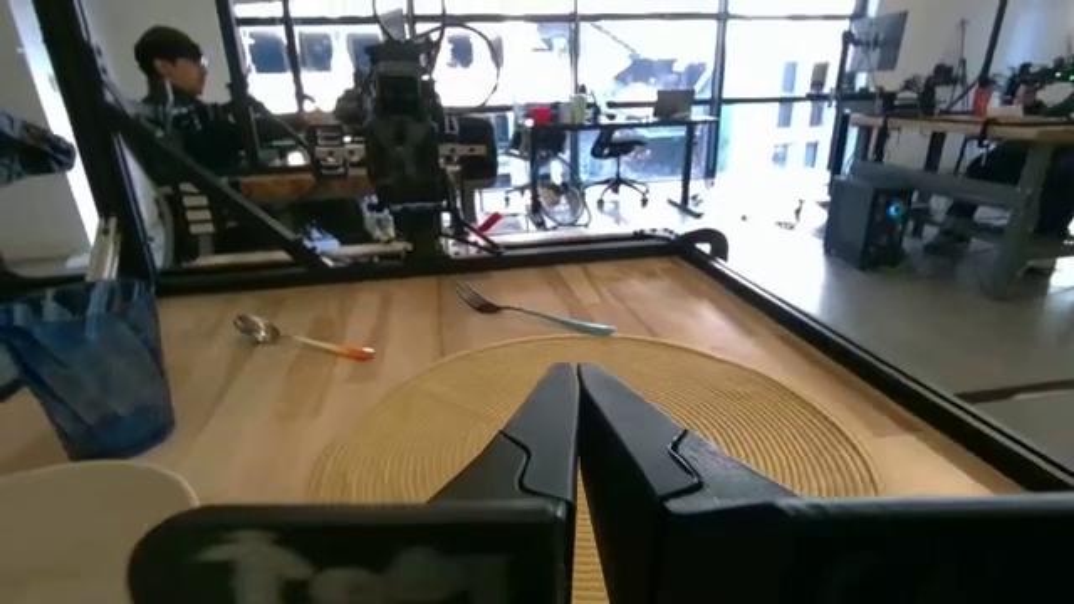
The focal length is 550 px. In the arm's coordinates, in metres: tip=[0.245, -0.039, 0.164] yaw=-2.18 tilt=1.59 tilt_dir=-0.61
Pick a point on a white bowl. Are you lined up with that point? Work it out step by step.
White bowl: at (79, 509)
Spot straight below the gripper: below the picture
Gap right in the picture ≈ -0.258 m
Gap up in the picture ≈ 0.131 m
Picture right, in the arm's axes = (cos(yaw), sin(yaw)) = (cos(-2.18), sin(-2.18)) = (-0.572, -0.820)
Picture up, in the arm's axes = (-sin(yaw), cos(yaw)) = (0.820, -0.572)
Move = gap right × picture right + gap up × picture up = -0.258 × (-0.572, -0.820) + 0.131 × (0.820, -0.572) = (0.255, 0.137) m
Goal = tip + move = (0.245, -0.039) + (0.255, 0.137) = (0.500, 0.098) m
Distance to move = √(0.255² + 0.137²) = 0.289 m
Lined up (within 0.02 m)? 0.289 ≥ 0.02, so no
